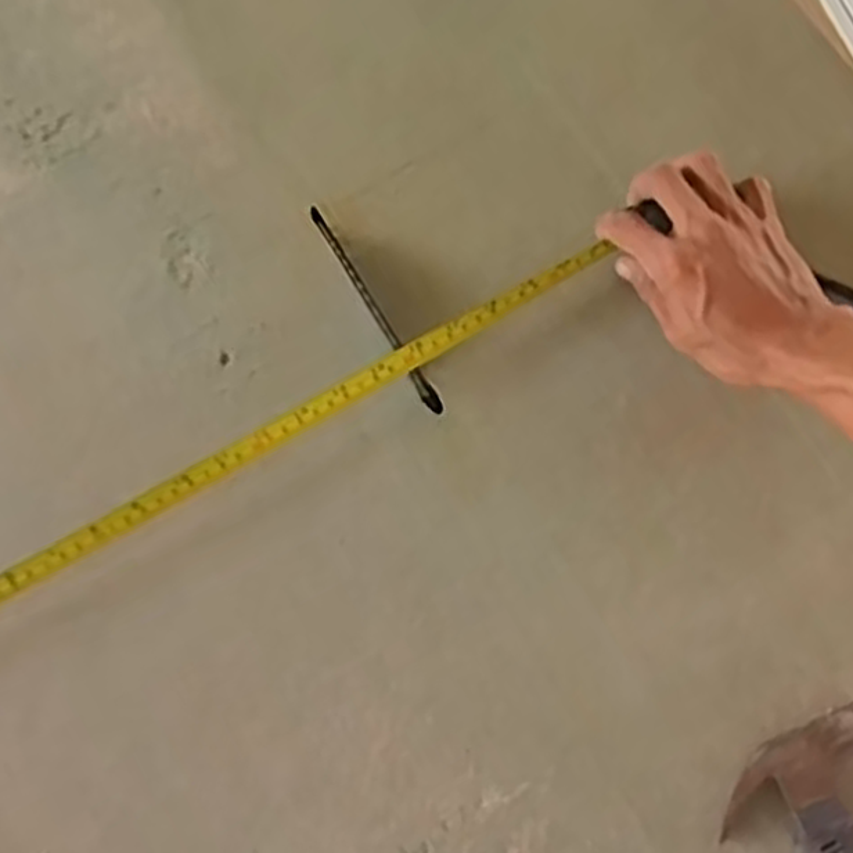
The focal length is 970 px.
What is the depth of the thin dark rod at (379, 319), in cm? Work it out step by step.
Opposite edges: (310, 211), (440, 415)
True size ≈ 14.8 cm
Size in the image = sqrt((440 - 310)^2 + (415 - 211)^2) = 242 px
Depth = focal length * true size / size in the image = 970 * 14.8 / 242 = 59.3 cm
